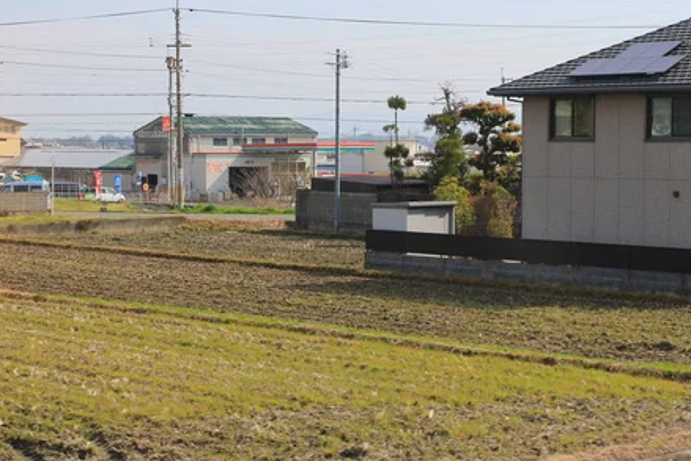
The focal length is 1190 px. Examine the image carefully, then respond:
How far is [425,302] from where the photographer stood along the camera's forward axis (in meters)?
24.5

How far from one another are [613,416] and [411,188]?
37749 millimetres

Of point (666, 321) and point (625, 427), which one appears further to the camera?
point (666, 321)

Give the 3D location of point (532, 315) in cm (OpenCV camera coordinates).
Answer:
(357, 162, 2259)

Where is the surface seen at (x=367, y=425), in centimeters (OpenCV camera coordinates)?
(24, 210, 1279)

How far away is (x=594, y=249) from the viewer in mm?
25585

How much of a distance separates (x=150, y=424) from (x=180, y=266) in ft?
64.9

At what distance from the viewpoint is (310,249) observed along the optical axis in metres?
38.1

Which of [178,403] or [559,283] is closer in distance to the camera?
[178,403]

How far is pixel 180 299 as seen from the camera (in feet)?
82.8

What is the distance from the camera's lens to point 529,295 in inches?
1011

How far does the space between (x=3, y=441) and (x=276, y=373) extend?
14.9 ft

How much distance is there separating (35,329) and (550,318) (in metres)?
9.23

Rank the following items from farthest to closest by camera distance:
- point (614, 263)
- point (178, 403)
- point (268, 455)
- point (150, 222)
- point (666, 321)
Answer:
point (150, 222)
point (614, 263)
point (666, 321)
point (178, 403)
point (268, 455)

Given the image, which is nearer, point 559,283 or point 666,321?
point 666,321

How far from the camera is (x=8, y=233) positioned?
1803 inches

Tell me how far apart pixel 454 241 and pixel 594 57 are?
6.07 metres

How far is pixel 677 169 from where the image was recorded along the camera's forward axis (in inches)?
1034

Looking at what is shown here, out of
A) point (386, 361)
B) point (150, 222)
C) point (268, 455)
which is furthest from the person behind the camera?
point (150, 222)

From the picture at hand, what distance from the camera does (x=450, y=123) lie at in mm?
52495

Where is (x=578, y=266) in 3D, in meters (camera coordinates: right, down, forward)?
(5.13, 0.80, 26.04)

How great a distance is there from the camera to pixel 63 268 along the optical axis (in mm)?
31767

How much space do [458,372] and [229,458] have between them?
18.5 feet
